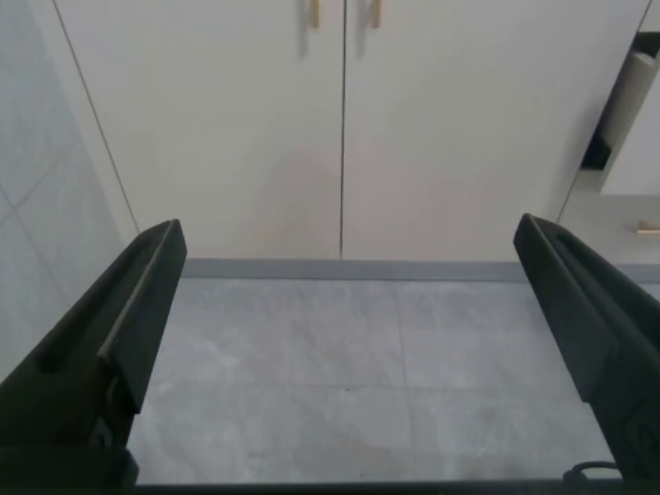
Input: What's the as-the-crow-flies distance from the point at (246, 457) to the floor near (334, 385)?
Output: 197 millimetres.
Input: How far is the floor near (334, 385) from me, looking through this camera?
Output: 815 millimetres.
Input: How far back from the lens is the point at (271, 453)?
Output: 717 millimetres.
